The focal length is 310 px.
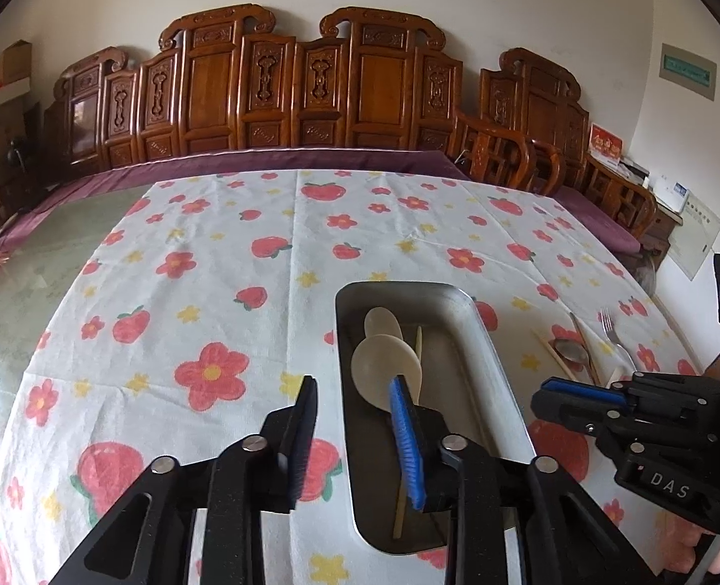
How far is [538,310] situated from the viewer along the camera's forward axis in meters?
0.348

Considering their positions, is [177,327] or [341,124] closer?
[177,327]

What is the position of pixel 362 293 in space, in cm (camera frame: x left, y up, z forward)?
(-0.2, 0.0, 26.8)

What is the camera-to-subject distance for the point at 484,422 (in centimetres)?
22.6

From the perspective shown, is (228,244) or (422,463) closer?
(422,463)

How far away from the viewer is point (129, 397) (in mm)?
206

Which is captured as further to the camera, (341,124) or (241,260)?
(341,124)

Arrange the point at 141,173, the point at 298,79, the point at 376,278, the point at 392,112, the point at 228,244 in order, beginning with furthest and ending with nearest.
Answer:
the point at 392,112, the point at 298,79, the point at 141,173, the point at 228,244, the point at 376,278

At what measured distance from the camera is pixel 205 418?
0.209 m

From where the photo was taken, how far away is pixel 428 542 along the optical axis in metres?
0.155

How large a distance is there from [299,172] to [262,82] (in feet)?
2.497

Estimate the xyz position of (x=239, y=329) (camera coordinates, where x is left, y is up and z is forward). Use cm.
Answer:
(11.7, -3.5, 28.1)

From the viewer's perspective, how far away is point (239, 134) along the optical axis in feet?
3.517

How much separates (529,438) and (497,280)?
0.256m

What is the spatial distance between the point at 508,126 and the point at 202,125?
53.02 inches

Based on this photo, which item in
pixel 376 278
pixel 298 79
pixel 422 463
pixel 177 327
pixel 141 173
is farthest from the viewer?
pixel 298 79

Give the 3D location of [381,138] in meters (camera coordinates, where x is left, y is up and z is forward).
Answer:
(-0.090, 0.639, 1.167)

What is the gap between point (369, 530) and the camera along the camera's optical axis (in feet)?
0.525

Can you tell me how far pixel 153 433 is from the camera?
0.618ft

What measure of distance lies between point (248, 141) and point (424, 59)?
81.1 centimetres

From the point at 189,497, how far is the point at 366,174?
2.110 ft

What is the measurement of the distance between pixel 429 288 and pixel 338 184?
0.365 meters

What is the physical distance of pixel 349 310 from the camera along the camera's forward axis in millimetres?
266
